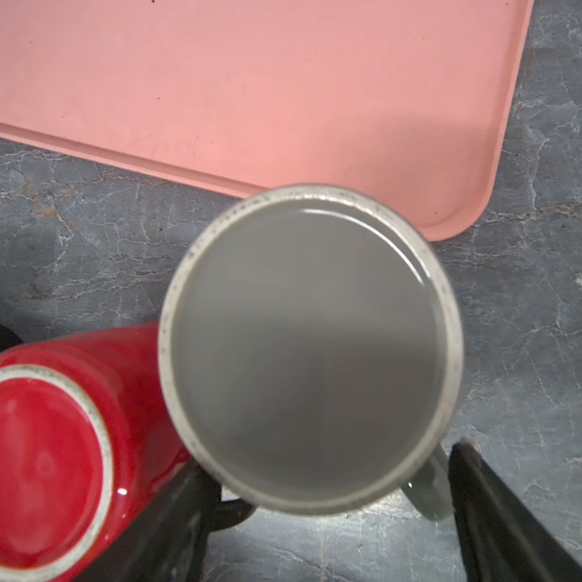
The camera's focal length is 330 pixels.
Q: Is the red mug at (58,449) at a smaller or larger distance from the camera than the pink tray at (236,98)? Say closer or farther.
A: closer
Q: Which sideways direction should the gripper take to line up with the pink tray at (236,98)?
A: left
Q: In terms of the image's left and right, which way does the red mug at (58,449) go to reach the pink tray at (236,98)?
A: right
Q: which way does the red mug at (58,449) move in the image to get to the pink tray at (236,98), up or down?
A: up
